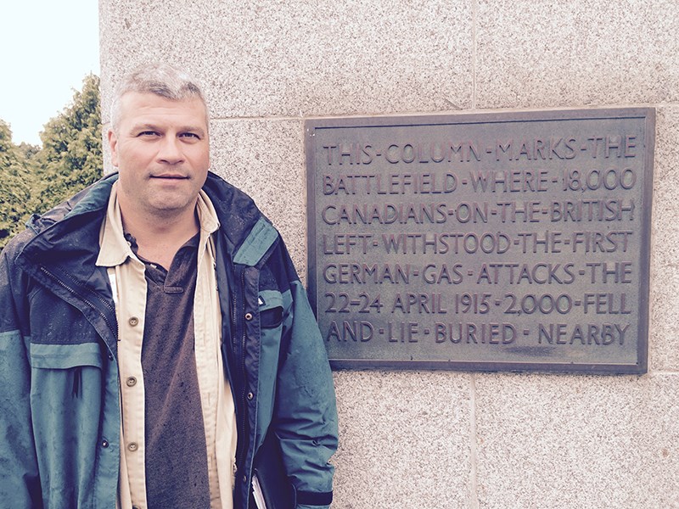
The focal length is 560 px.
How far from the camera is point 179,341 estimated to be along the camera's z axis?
199 centimetres

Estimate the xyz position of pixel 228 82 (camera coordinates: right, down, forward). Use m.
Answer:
(-0.53, -0.83, 2.71)

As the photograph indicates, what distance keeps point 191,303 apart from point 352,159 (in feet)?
3.49

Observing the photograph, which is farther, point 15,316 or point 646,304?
point 646,304

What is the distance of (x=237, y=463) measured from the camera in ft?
6.79

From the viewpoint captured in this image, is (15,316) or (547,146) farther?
(547,146)

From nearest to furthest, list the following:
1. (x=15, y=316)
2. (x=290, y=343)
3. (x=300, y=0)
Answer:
(x=15, y=316) < (x=290, y=343) < (x=300, y=0)

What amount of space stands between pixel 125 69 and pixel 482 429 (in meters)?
2.45

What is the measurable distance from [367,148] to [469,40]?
0.68 m

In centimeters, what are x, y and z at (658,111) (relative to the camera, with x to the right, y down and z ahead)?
(143, -64, 252)

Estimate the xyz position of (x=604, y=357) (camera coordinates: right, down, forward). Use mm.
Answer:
(1211, 471, 2564)

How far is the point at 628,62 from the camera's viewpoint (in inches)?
99.3

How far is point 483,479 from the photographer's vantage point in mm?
2691

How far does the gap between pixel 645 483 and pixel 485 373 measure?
894 millimetres

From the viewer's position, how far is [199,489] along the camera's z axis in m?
1.97

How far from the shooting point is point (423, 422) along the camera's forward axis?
270 centimetres

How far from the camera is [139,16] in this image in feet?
8.91

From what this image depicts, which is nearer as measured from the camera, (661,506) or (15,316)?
(15,316)

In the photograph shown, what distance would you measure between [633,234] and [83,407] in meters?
2.34

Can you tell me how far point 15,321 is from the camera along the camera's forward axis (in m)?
1.86

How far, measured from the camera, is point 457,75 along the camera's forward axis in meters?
2.60

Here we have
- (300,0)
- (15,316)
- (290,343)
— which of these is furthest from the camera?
(300,0)

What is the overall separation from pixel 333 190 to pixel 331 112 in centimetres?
37
